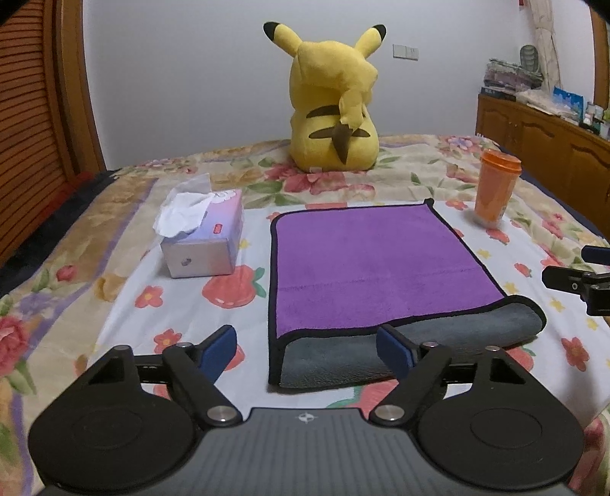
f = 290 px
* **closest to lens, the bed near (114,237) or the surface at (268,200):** the bed near (114,237)
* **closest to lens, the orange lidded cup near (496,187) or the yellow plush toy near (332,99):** the orange lidded cup
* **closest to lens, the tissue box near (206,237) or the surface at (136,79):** the tissue box near (206,237)
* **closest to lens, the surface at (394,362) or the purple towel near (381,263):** the surface at (394,362)
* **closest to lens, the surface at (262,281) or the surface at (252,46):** the surface at (262,281)
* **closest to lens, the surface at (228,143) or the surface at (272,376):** the surface at (272,376)
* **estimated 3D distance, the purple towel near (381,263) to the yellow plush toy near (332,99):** 46.5 centimetres
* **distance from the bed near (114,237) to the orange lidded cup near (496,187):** 70.6 centimetres
